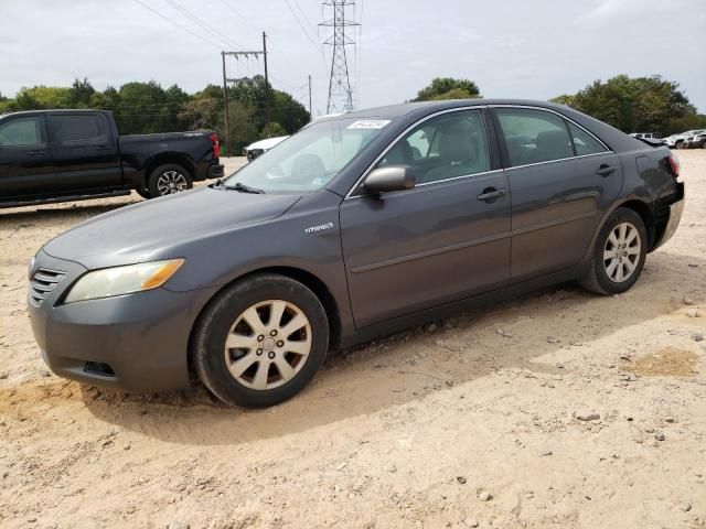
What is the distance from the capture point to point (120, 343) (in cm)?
285

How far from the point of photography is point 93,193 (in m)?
10.5

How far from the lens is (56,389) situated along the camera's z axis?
355 centimetres

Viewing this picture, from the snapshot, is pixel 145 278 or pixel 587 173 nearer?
pixel 145 278

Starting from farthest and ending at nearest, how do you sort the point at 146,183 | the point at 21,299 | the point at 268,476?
1. the point at 146,183
2. the point at 21,299
3. the point at 268,476

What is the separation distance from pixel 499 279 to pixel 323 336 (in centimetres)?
142

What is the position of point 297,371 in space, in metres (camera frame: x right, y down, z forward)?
(-0.30, 0.59, 3.25)

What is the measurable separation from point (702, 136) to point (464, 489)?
41.9m

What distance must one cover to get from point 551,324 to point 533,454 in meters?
1.77

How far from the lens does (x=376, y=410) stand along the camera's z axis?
10.4 feet

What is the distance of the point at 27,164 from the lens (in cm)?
988

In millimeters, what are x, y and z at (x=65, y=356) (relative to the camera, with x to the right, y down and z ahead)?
(-1447, 464, 3000)

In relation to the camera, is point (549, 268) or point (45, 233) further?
point (45, 233)

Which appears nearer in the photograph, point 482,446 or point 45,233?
point 482,446

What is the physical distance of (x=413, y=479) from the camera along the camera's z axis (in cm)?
256

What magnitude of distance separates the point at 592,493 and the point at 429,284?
1610 millimetres

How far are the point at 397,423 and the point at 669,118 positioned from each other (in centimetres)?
7291

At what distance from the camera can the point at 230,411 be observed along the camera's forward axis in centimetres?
321

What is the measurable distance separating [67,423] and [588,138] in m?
4.11

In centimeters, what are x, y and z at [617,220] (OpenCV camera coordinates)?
(207, -34, 468)

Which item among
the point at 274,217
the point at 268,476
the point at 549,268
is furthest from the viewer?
the point at 549,268

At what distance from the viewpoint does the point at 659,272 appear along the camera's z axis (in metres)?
5.51

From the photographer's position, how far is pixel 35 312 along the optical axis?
3113 millimetres
